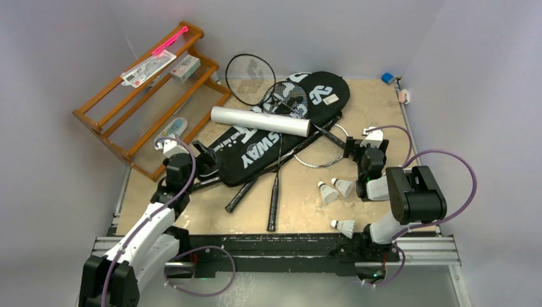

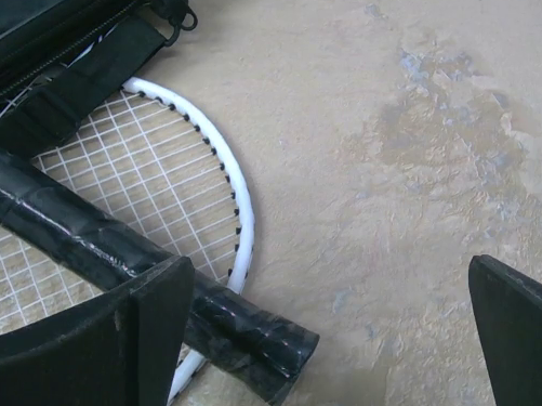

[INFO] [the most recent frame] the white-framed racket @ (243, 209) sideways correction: left by 3.9 cm
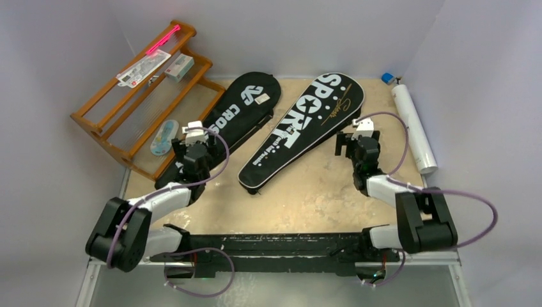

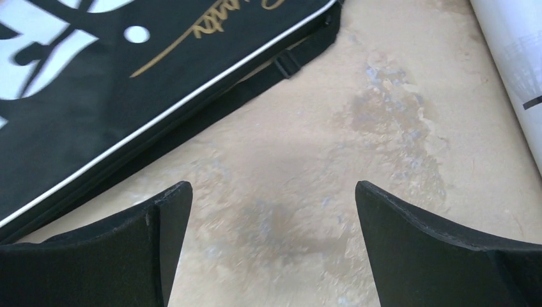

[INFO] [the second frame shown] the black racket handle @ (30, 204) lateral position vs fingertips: left by 10.7 cm
